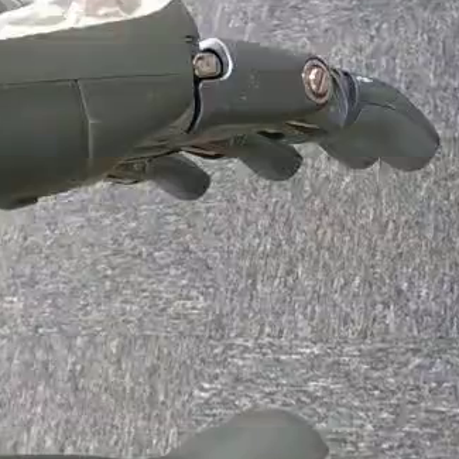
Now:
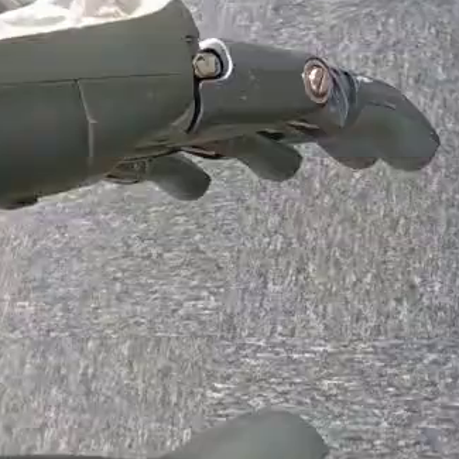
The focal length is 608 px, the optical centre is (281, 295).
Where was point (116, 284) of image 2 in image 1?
[106, 282]
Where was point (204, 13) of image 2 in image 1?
[199, 13]
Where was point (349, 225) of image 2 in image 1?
[338, 228]
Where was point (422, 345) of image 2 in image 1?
[408, 349]
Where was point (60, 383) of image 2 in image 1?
[47, 379]
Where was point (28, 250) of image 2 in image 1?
[18, 246]
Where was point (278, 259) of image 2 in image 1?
[268, 260]
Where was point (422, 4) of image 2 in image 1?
[416, 11]
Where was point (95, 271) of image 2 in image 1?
[85, 268]
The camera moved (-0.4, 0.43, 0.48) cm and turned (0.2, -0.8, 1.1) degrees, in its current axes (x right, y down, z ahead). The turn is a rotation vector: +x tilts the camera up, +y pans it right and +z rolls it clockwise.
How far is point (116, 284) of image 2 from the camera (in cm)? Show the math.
In image 1: (106, 282)
Lens distortion: small
Corrected for the turn = (106, 282) rotated by (-0.2, 0.8, -1.1) degrees = (115, 287)
Shift in y = 287 - 284 = 3 px, too small to triangulate
Depth by eye ≈ 95.1 cm
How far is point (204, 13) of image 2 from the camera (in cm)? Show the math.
In image 1: (199, 13)
Lens distortion: small
Corrected for the turn = (199, 13) rotated by (-0.2, 0.8, -1.1) degrees = (202, 18)
Shift in y = 18 - 13 = 5 px, too small to triangulate
Depth by eye ≈ 108.5 cm
